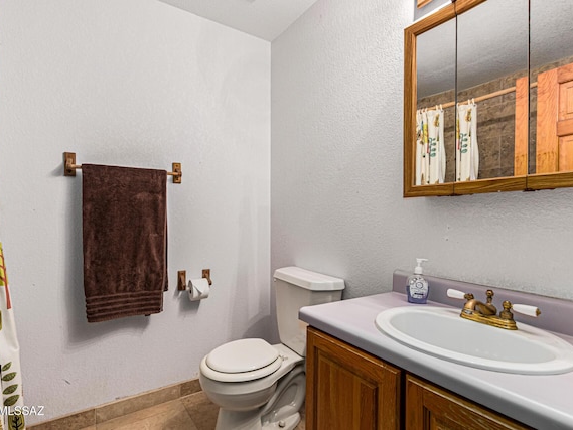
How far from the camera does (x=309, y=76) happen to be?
6.11ft

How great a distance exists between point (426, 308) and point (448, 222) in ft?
1.13

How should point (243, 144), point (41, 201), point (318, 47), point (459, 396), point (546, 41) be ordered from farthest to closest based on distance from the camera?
point (243, 144)
point (318, 47)
point (41, 201)
point (546, 41)
point (459, 396)

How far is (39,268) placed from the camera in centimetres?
150

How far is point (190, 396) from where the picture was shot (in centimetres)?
189

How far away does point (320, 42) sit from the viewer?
1.78 m

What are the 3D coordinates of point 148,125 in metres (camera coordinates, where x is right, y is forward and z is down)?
(-0.81, 1.78, -0.52)

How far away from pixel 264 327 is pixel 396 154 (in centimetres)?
153

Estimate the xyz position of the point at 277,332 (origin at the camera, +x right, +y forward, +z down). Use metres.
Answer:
(-0.07, 2.15, 0.82)

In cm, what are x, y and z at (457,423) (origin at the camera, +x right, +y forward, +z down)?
(36, 66, 44)

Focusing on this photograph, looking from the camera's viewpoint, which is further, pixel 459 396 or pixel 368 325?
pixel 368 325

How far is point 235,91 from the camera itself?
6.79 ft

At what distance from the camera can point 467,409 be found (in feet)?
2.14

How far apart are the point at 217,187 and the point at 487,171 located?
4.91 ft

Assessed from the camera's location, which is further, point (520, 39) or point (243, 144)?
point (243, 144)

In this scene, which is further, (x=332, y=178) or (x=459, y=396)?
(x=332, y=178)

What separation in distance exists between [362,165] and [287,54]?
1.05 metres

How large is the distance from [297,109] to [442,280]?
132 cm

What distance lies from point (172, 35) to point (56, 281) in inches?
60.1

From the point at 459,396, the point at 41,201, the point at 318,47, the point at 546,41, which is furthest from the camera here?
the point at 318,47

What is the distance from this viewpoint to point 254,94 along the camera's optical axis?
2153 mm

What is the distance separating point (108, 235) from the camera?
1582 mm

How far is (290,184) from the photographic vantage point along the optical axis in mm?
2022
